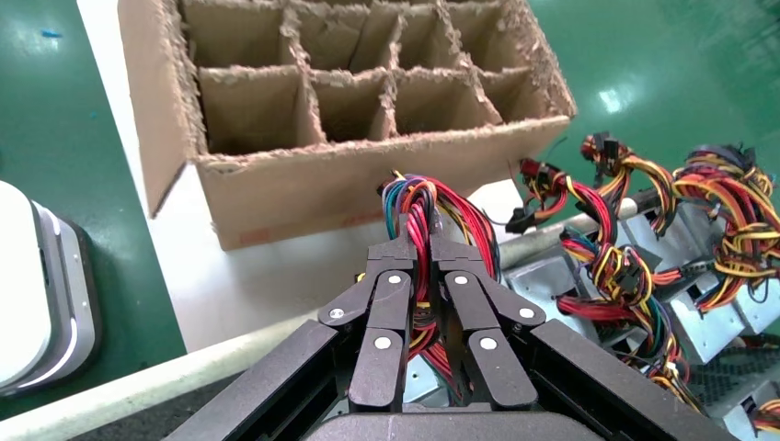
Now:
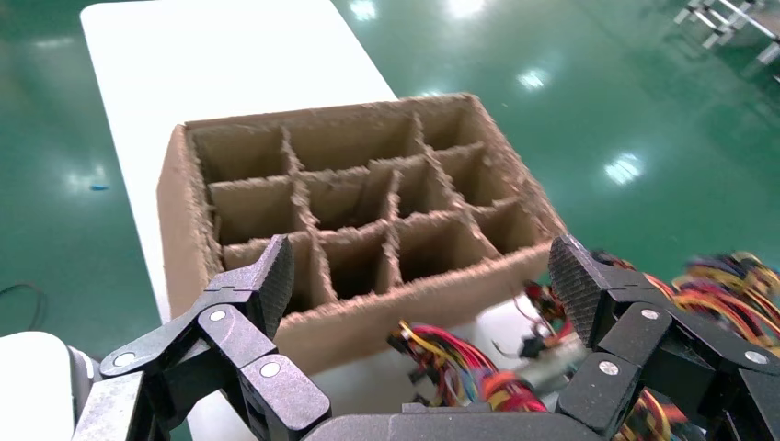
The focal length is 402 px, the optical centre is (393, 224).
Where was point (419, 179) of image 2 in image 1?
[424, 35]
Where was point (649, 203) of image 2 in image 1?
[639, 129]
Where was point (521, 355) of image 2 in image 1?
[510, 227]
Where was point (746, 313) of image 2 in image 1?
[744, 200]
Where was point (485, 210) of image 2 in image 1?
[492, 76]
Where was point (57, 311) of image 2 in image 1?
[15, 169]
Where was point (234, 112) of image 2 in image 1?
out of view
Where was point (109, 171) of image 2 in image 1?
[63, 18]
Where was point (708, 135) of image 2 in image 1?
[712, 65]
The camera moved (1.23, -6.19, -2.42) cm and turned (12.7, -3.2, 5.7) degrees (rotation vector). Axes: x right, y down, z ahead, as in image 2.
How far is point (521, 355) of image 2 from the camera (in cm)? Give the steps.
In image 1: (510, 227)
Lens distortion: small
Without the rotation = (510, 227) rotated by (-12.7, 3.2, -5.7) degrees = (542, 305)
Shift in y = 305 - 355 = -50 px
Pixels from centre = 305 - 224 = 81 px
Depth = (focal length * move down - pixels from centre * move ahead) / shift = (402 * (-6.19) - 81 * (-2.42)) / (-50) = (-2488.38 - (-196.02)) / (-50) = -2292.36 / (-50) = 45.8 cm
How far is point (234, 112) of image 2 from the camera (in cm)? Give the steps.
In image 1: out of view, so can't triangulate
Depth: about 80.5 cm
